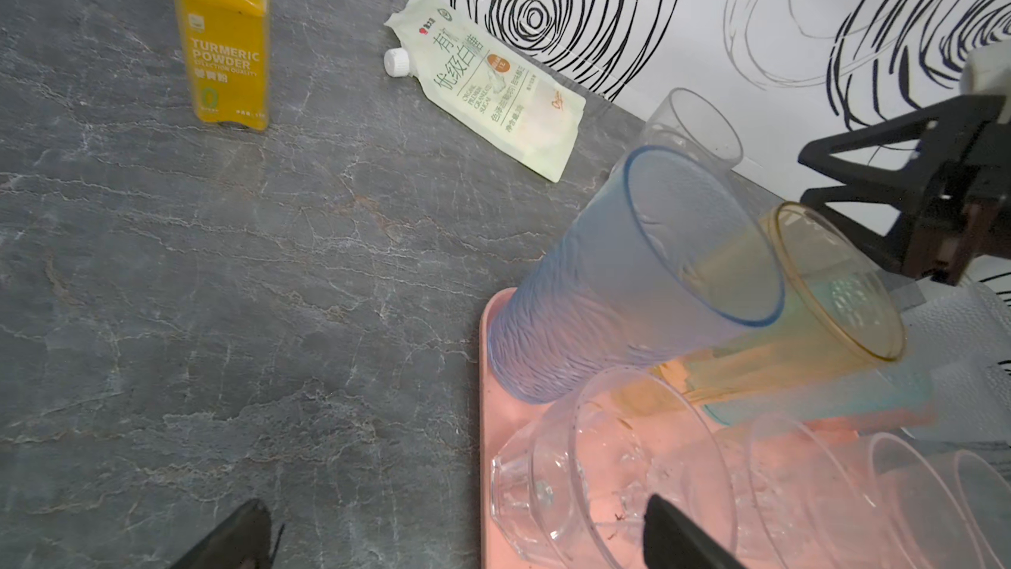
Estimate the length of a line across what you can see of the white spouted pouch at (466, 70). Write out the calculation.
Physical size ≈ 20.4 cm
Edge pixels: (389, 18), (574, 144)
Apparent size = sqrt((574 - 389)^2 + (144 - 18)^2) = 224 px
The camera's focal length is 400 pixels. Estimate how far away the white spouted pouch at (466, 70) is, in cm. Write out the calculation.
Distance from the camera = focal length * physical size / apparent size = 400 * 20.4 / 224 = 36.4 cm
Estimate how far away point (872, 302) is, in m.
0.21
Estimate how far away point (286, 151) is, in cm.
27.4
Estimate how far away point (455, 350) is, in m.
0.26
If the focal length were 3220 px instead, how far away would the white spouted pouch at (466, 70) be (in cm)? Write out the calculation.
Distance from the camera = focal length * physical size / apparent size = 3220 * 20.4 / 224 = 293.2 cm
